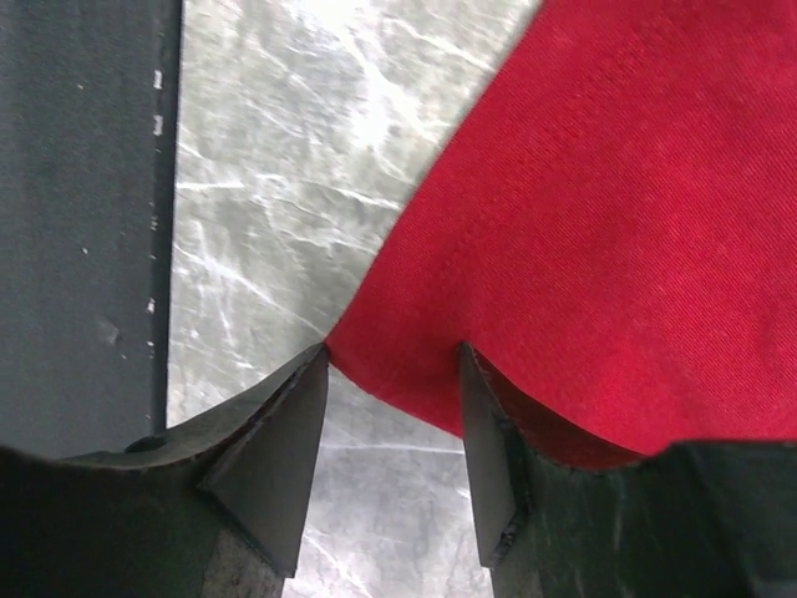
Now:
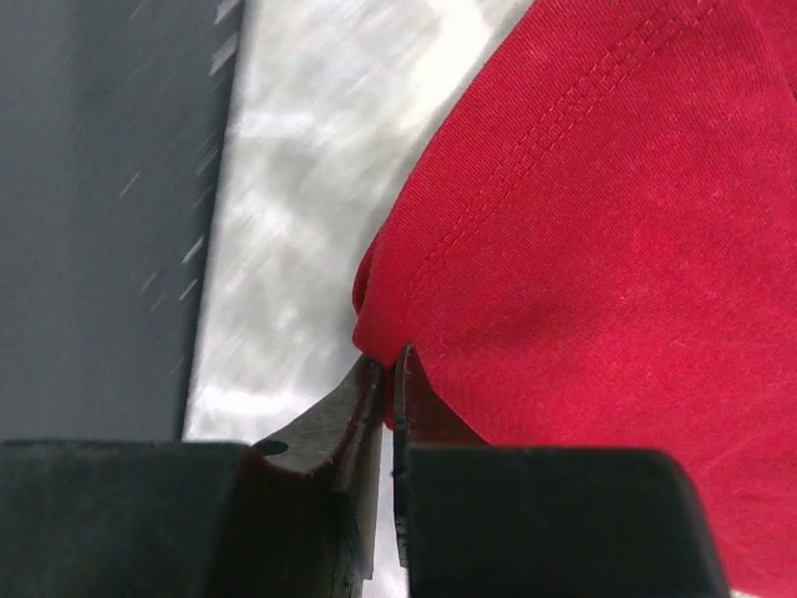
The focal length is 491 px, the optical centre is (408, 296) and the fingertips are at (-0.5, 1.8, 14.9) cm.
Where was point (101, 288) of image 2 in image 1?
[71, 342]
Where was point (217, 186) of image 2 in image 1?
[171, 248]
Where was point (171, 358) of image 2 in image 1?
[142, 407]
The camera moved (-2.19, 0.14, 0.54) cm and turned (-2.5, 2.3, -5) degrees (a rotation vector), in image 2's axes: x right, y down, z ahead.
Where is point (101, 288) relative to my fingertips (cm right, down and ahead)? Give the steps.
Same point in image 1: (71, 342)
Lens distortion: small
Corrected for the turn = (71, 342) rotated by (2.5, -2.3, 5) degrees = (40, 290)
Shift in x = 40 - 101 = -61 px
Pixels from centre = 40 - 408 = -368 px
Depth = (focal length * move right - pixels from centre * move ahead) / shift = (491 * (-2.19) - (-368) * 0.54) / (-61) = (-1075.29 - (-198.72)) / (-61) = -876.57 / (-61) = 14.4 cm
Right of the camera = (x - centre x) * depth / focal length = (101 - 408) * 14.4 / 491 = -9.0 cm
Down from the camera = (y - centre y) * depth / focal length = (288 - 296) * 14.4 / 491 = -0.2 cm
From the fingertips = (right, down, depth) - fingertips = (-9.0, -0.2, 14.4) - (-0.5, 1.8, 14.9) = (-8.5, -2.0, -0.5) cm
Between the fingers? no
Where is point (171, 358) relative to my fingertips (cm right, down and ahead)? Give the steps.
Same point in image 1: (142, 407)
Lens distortion: small
Corrected for the turn = (142, 407) rotated by (2.5, -2.3, 5) degrees = (110, 362)
Shift in x = 110 - 171 = -61 px
Pixels from centre = 110 - 408 = -298 px
Depth = (focal length * move right - pixels from centre * move ahead) / shift = (491 * (-2.19) - (-298) * 0.54) / (-61) = (-1075.29 - (-160.92)) / (-61) = -914.37 / (-61) = 15.0 cm
Right of the camera = (x - centre x) * depth / focal length = (171 - 408) * 15.0 / 491 = -7.2 cm
Down from the camera = (y - centre y) * depth / focal length = (358 - 296) * 15.0 / 491 = 1.9 cm
From the fingertips = (right, down, depth) - fingertips = (-7.2, 1.9, 15.0) - (-0.5, 1.8, 14.9) = (-6.7, 0.1, 0.1) cm
Between the fingers? no
